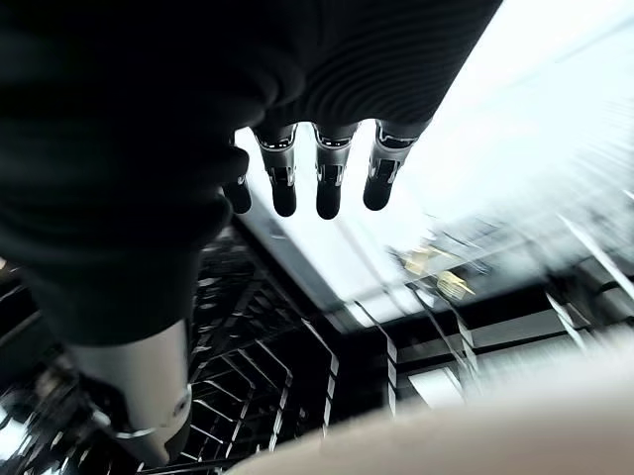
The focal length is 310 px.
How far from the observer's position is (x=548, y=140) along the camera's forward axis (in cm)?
20.2

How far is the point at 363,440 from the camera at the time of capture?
9.4 centimetres

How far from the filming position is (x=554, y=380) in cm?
8.8

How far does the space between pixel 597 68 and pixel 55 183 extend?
0.255 meters

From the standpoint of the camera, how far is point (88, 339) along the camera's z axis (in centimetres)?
6.3

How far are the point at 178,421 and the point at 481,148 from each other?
23.5cm

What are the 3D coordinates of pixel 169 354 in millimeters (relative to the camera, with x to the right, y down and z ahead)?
(-32, 24, 76)

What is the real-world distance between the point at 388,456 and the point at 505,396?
0.038 metres

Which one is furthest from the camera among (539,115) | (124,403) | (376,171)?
(539,115)

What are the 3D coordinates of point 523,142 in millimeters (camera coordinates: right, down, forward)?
(146, -74, 206)

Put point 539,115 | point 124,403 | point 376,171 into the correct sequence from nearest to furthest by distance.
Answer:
point 124,403, point 376,171, point 539,115

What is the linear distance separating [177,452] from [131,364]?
5.4 cm

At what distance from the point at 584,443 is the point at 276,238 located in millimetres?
255

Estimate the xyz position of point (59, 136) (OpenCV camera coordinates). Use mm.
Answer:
(-32, -16, 42)

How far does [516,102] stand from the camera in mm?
190

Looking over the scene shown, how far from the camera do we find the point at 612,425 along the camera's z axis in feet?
0.235

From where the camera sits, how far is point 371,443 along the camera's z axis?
0.092 meters

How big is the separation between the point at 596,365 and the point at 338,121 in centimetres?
9.7

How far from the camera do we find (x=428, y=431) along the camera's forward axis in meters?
0.090

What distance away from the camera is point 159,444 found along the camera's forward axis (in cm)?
9.4

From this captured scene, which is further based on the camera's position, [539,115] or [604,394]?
[539,115]
